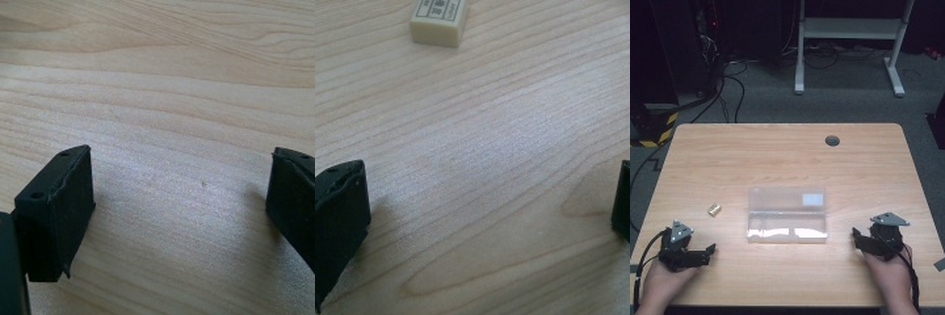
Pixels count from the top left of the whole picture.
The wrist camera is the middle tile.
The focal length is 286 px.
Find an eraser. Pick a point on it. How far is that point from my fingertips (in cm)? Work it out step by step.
Where the fingertips would meet: pixel (487, 176), depth ≈ 11.4 cm
Eraser: pixel (440, 21), depth ≈ 12.6 cm
Forward = object depth - fingertip depth = 12.6 - 11.4 = 1.2 cm
Right of the fingertips ≈ -2.0 cm
Down from the fingertips ≈ -6.8 cm
Straight-line distance = √(forward² + right² + down²) = √(1.2² + (-2.0)² + (-6.8)²) = 7.2 cm
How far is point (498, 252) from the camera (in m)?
0.095
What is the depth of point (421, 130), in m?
0.116
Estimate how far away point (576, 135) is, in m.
0.115
